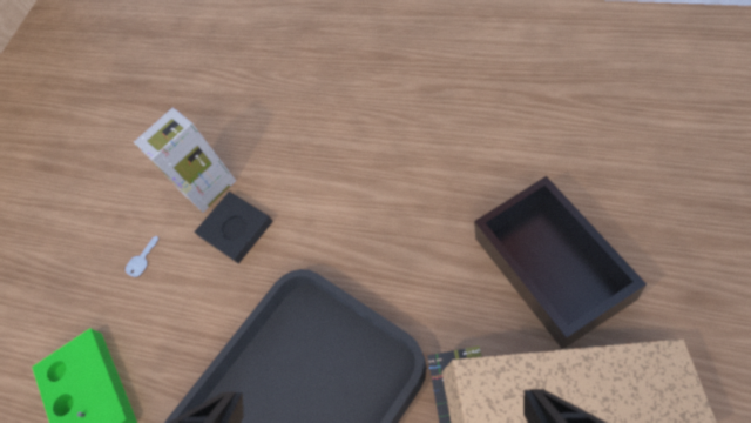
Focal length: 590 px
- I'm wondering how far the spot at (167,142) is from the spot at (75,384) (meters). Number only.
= 0.249
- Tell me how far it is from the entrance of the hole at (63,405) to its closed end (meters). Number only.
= 0.016
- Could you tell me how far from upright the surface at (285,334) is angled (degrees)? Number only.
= 90
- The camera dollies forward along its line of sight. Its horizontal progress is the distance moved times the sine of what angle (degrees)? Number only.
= 30
